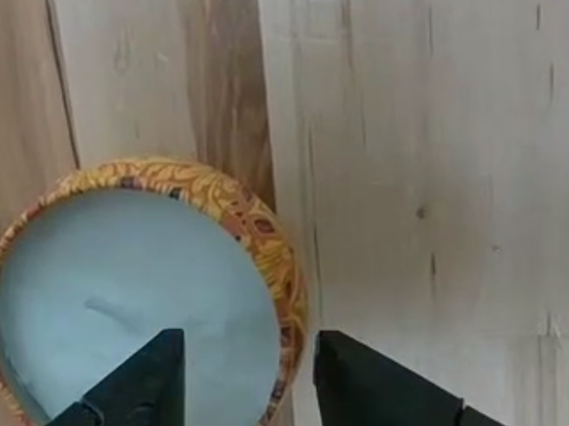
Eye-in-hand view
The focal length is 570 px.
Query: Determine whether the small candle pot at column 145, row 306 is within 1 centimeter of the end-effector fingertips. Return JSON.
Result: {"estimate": false}
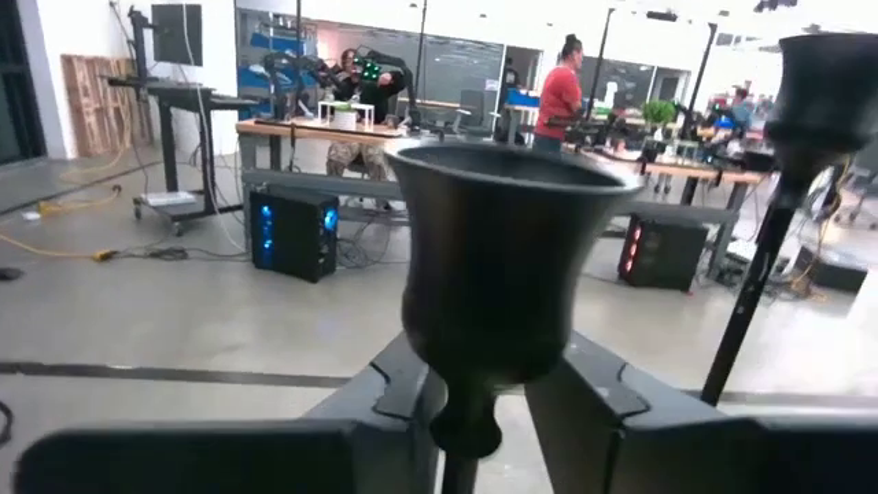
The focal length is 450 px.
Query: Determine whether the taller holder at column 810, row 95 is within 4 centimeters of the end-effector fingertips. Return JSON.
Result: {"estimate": false}
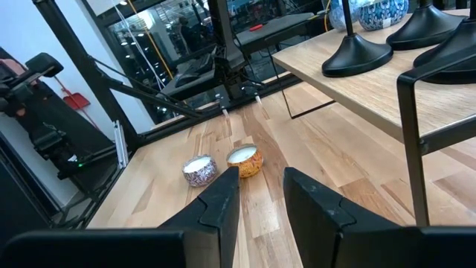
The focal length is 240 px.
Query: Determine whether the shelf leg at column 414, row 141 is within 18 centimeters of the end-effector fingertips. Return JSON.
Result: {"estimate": true}
